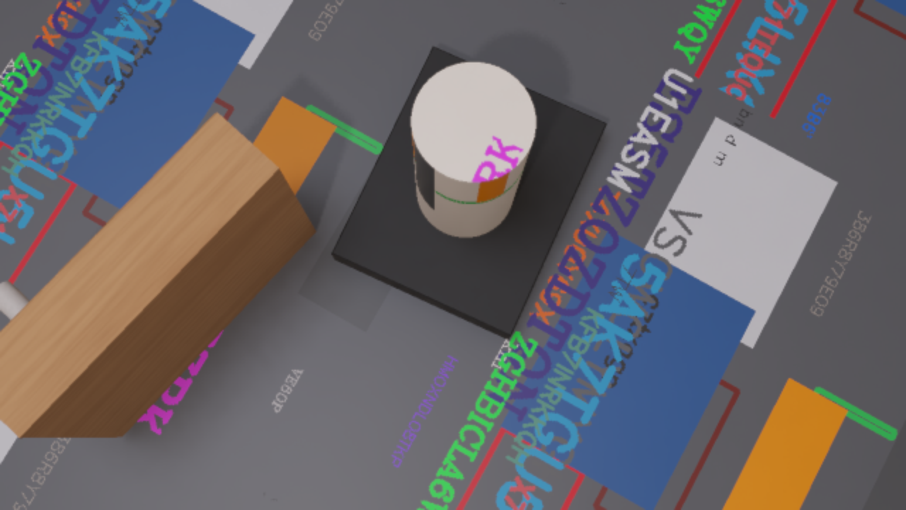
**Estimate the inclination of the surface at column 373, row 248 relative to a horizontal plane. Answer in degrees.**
0

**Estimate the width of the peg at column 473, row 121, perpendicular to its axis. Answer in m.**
0.029

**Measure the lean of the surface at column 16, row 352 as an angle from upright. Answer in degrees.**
90

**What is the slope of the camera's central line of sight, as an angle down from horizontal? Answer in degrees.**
80

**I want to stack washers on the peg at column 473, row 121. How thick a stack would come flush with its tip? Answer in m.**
0.067

